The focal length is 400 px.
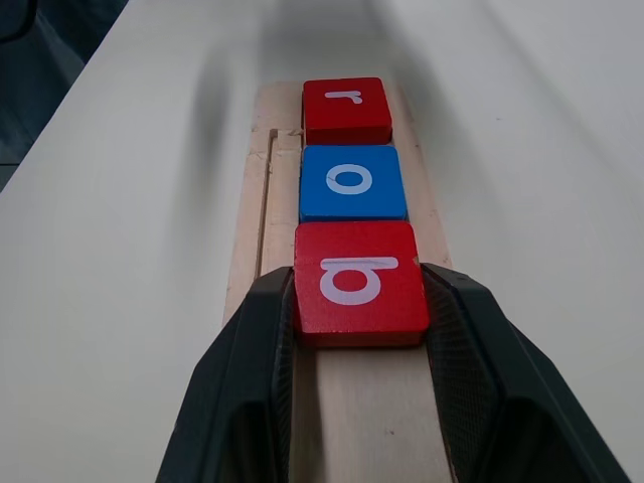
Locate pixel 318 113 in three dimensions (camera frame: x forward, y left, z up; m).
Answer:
(0.125, 0.000, 0.040)

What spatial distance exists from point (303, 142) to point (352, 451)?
0.096 m

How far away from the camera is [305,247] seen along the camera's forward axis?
10.0 cm

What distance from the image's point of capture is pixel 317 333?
0.085m

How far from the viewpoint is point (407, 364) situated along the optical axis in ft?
0.290

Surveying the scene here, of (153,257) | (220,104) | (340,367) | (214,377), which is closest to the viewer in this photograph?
(214,377)

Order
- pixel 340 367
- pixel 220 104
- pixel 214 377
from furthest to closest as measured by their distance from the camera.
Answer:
pixel 220 104 > pixel 340 367 > pixel 214 377

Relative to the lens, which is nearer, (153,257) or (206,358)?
(206,358)

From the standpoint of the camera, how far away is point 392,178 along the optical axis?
0.105 m

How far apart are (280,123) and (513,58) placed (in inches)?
4.89

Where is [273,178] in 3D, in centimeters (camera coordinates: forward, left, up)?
(12.6, 1.4, 2.0)

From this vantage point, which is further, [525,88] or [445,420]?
[525,88]

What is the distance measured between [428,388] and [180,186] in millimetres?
104

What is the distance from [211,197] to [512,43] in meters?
0.168

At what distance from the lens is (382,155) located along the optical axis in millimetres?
113

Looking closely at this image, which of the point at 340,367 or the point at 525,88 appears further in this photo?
the point at 525,88

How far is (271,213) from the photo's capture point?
0.118m

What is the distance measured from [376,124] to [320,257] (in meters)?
0.050

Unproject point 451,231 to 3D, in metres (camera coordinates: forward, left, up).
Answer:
(0.123, -0.042, 0.003)

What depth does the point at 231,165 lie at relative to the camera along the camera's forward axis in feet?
0.477

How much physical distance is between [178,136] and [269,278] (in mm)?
91

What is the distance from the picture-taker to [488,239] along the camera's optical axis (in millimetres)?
122

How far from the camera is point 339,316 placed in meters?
0.086
